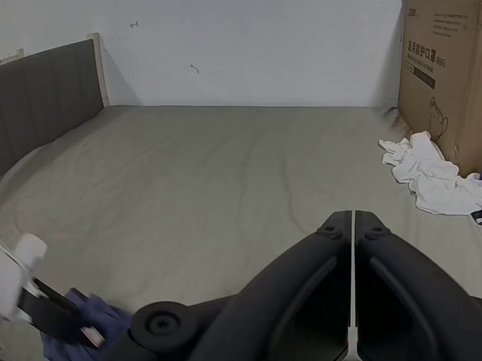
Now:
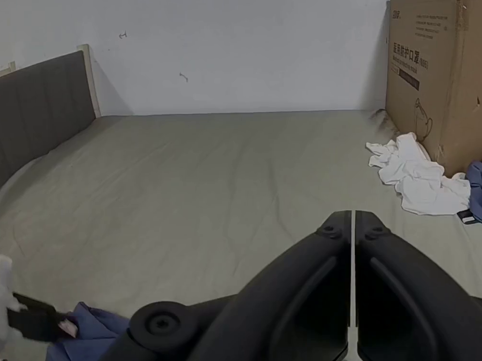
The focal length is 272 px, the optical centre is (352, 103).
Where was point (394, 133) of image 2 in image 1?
[407, 132]
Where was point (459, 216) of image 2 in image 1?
[473, 216]
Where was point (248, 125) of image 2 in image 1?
[260, 119]
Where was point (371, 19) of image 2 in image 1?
[386, 16]
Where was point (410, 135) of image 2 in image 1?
[425, 134]
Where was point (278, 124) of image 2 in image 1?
[290, 119]
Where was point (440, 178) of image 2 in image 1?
[454, 178]
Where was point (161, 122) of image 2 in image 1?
[170, 114]
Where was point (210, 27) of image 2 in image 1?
[223, 19]
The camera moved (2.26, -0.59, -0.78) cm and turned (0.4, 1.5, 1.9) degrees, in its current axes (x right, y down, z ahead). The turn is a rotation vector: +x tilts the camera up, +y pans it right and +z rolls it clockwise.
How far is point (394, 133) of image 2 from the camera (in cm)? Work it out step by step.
Same point in image 1: (407, 132)
Lens distortion: small
Corrected for the turn = (407, 132) rotated by (-0.4, -1.5, -1.9) degrees = (401, 132)
Parallax in x = 401 - 394 = 7 px, too small to triangulate
Depth ≈ 96.8 cm
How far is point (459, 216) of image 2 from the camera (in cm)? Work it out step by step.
Same point in image 1: (473, 216)
Lens distortion: too large to triangulate
Depth ≈ 53.7 cm
